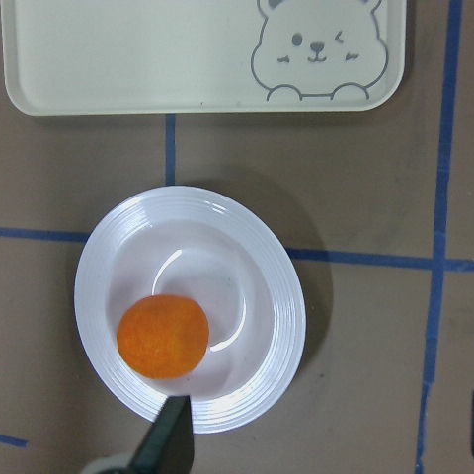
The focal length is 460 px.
<question>Should a rope on the orange at (162, 330) be pulled leftwards to centre it in the frame?
A) no
B) yes</question>
<answer>A)</answer>
<question>When the tray at (90, 56) is dragged toward the photo's centre, which side of it trails, right or left?
A) left
B) right</question>
<answer>A)</answer>
